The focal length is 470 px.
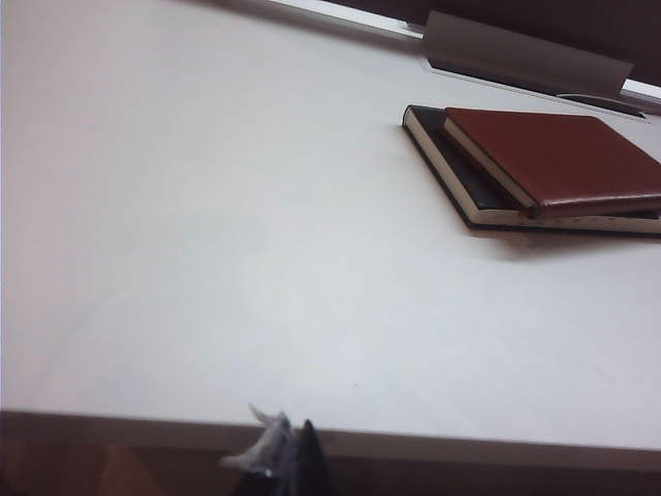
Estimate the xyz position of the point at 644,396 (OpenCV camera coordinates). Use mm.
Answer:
(189, 91, 291)

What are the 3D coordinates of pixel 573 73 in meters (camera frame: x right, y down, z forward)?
(0.390, -0.292, 0.784)

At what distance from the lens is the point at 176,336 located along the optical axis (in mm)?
243

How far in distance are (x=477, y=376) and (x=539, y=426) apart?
40 millimetres

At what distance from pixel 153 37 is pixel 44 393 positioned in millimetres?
440

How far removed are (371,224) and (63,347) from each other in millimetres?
215

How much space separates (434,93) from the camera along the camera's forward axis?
0.604 meters

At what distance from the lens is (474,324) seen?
302 mm

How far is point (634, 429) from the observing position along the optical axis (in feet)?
0.883

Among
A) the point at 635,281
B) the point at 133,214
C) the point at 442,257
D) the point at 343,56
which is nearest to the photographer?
the point at 133,214

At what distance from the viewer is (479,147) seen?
40.7 centimetres

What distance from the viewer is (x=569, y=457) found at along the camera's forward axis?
0.254m

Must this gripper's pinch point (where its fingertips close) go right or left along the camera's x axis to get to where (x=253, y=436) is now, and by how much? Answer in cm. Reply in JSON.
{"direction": "left", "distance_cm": 3.1}

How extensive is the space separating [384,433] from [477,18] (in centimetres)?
71.5

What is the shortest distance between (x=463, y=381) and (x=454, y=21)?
0.640m

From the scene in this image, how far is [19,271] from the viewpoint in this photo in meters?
0.249

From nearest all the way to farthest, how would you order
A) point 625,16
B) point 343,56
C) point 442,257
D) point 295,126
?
point 442,257, point 295,126, point 343,56, point 625,16

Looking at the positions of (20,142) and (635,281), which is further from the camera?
(635,281)

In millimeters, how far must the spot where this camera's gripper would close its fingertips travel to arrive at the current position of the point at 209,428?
135

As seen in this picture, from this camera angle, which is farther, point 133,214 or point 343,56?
point 343,56

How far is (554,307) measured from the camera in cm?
33.5

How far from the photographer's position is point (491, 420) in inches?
9.87

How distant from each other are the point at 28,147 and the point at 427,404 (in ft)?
1.032

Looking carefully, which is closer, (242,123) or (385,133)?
(242,123)

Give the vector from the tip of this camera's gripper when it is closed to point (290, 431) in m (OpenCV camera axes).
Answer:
(-0.013, 0.047, 0.124)

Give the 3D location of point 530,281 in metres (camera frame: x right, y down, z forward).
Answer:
(0.143, 0.024, 0.351)

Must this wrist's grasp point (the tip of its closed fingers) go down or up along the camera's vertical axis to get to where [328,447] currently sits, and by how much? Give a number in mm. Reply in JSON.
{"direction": "down", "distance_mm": 58}
